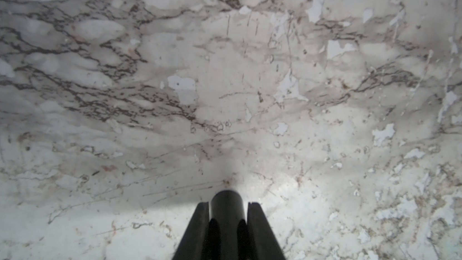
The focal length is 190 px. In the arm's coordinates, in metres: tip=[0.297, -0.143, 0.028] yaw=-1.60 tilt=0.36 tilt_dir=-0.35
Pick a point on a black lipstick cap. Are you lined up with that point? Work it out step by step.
Black lipstick cap: at (226, 220)
Going straight down, the gripper lands at: (225, 210)
Offset right in the image: about -0.001 m
Offset up in the image: about 0.000 m
Image right, in the arm's axes = (cos(yaw), sin(yaw)) = (cos(-1.60), sin(-1.60)) = (-0.029, -1.000)
Image up, in the arm's axes = (-sin(yaw), cos(yaw)) = (1.000, -0.029)
Move = offset right * image right + offset up * image up = -0.001 * (-0.029, -1.000) + 0.000 * (1.000, -0.029) = (0.000, 0.001) m
Target = tip + move = (0.297, -0.143) + (0.000, 0.001) = (0.297, -0.142) m
Distance to move = sqrt(0.000^2 + 0.001^2) = 0.001 m
Lined up (within 0.02 m)? 0.001 < 0.02, so yes
